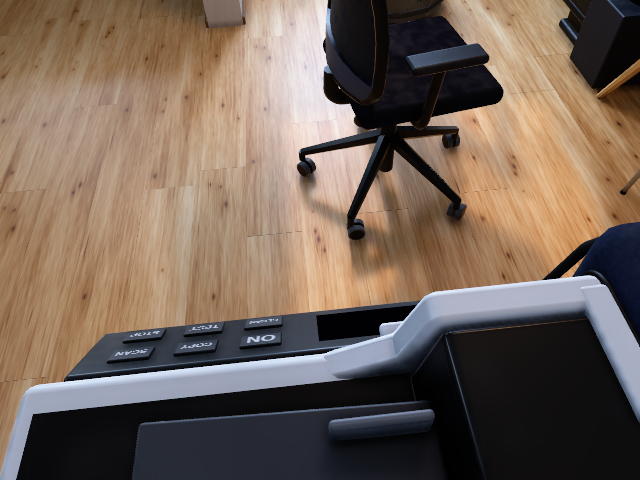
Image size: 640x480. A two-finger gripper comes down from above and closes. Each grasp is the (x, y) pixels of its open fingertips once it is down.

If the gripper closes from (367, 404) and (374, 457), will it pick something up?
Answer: Yes

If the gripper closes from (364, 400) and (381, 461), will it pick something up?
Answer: Yes

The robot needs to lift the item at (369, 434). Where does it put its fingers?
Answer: [[373, 405], [381, 454]]

